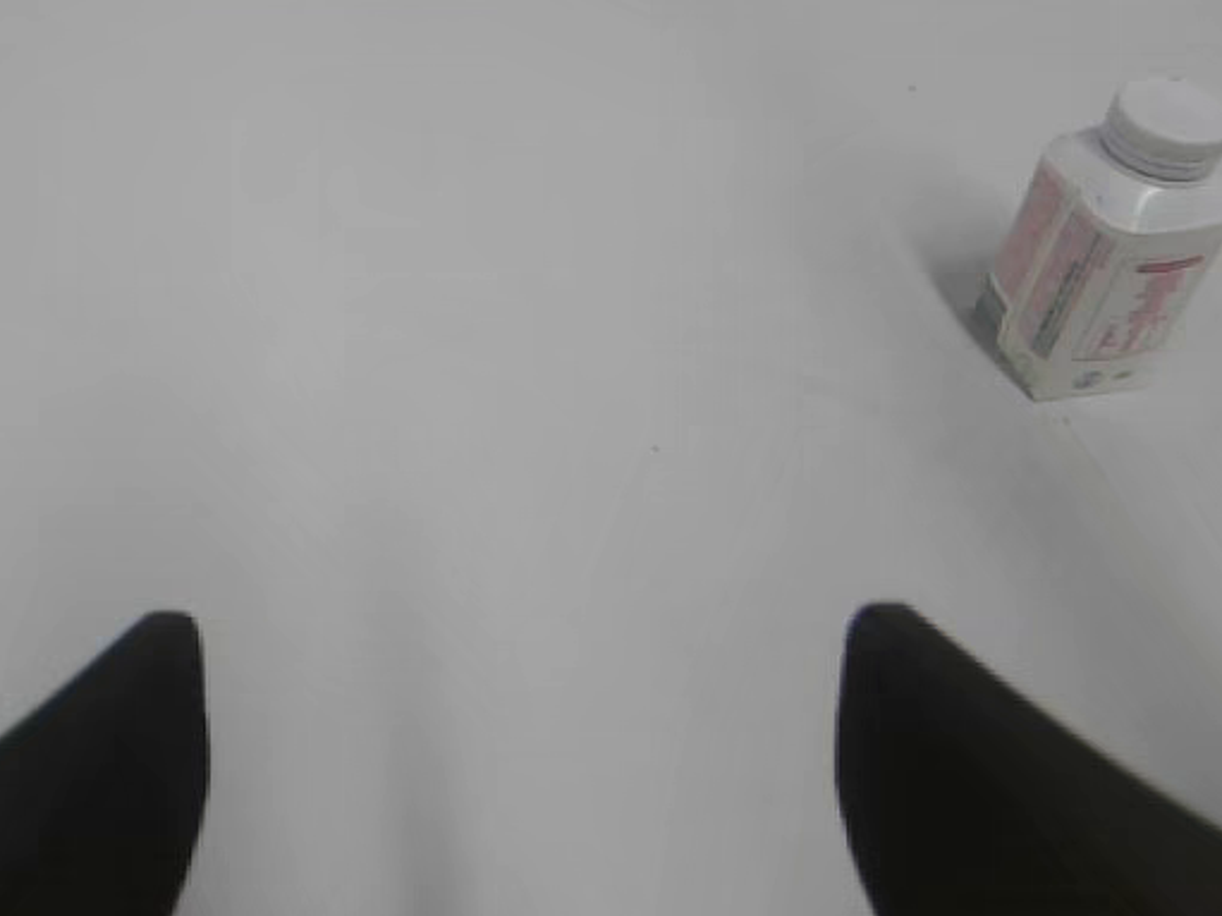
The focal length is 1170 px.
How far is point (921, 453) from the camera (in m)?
0.385
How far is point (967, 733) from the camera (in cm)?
9.1
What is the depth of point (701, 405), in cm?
39.7
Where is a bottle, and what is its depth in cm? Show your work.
Location: (1103, 269)
Opposite edges: (1024, 388), (1199, 86)
Apparent span = √((1199 - 1024)² + (388 - 86)²) = 349 px
Actual span ≈ 10.7 cm
Distance = focal length · actual span / apparent span = 1170 · 10.7 / 349 = 35.9 cm
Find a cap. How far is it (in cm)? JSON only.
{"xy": [1170, 123], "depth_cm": 34.9}
